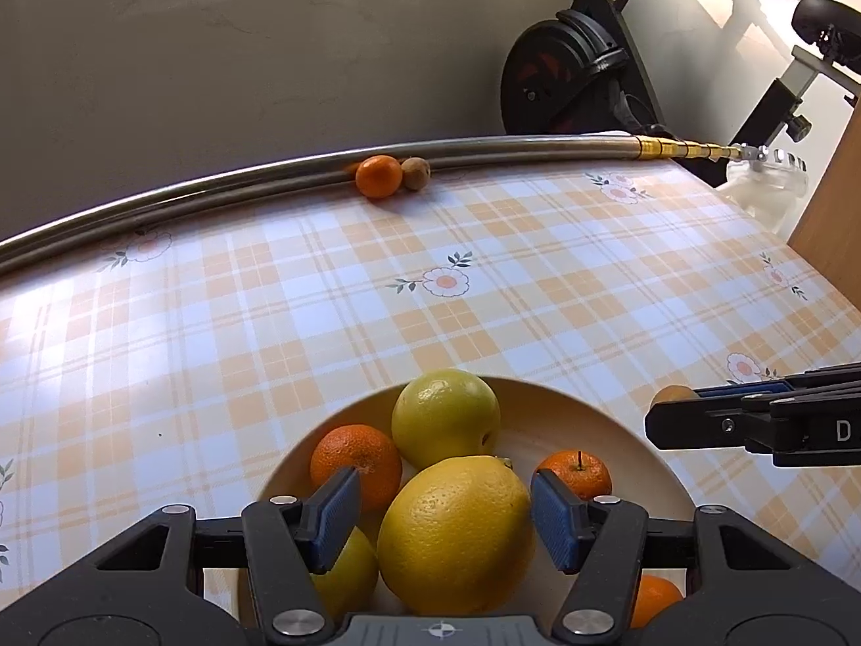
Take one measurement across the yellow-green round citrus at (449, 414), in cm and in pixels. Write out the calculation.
Actual span ≈ 4.6 cm
Edge pixels: (390, 429), (498, 403)
Span in pixels = √((498 − 390)² + (429 − 403)²) = 111 px
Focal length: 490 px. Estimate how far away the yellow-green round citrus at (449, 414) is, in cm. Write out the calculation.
Depth = focal length × actual span / span in pixels = 490 × 4.6 / 111 = 20.3 cm
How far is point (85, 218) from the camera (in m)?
0.303
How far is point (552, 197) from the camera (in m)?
0.419
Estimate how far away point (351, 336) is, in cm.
28.2
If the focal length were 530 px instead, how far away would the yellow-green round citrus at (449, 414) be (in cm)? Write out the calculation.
Depth = focal length × actual span / span in pixels = 530 × 4.6 / 111 = 22.0 cm
